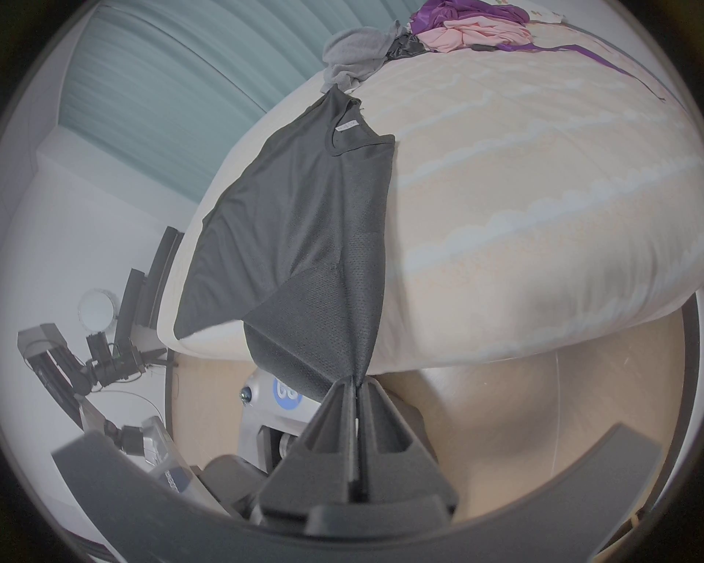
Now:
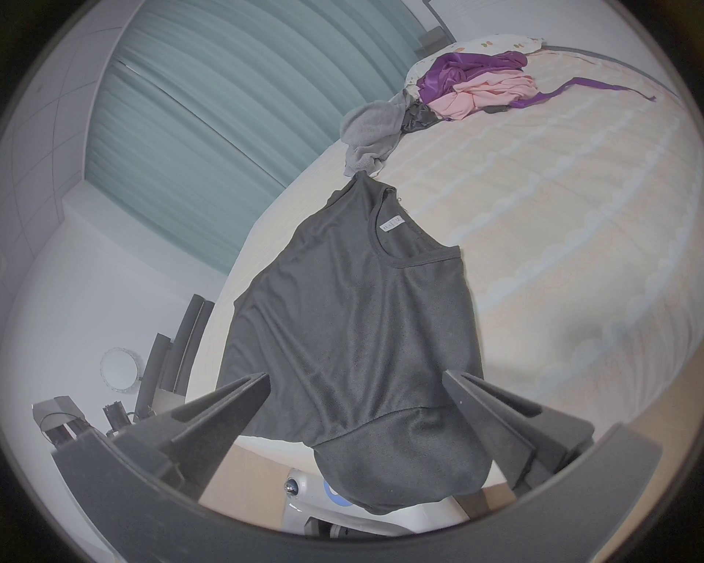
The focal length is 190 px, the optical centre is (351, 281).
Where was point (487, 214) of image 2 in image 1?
[433, 117]
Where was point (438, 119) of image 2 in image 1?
[425, 50]
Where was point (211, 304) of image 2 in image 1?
[182, 234]
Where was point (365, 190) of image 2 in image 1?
[333, 101]
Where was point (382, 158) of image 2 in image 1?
[360, 79]
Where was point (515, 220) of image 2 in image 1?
[456, 121]
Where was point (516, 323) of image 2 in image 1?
[431, 193]
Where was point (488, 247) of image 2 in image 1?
[423, 139]
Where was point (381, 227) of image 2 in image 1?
[336, 128]
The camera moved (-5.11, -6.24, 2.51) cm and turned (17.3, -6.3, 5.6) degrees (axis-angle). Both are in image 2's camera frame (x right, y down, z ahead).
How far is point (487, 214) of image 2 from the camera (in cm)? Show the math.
Same point in image 1: (433, 117)
Lens distortion: too large to triangulate
Depth by eye ≈ 16.8 cm
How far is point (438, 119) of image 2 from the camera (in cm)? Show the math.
Same point in image 1: (425, 50)
Lens distortion: too large to triangulate
Depth by eye ≈ 33.4 cm
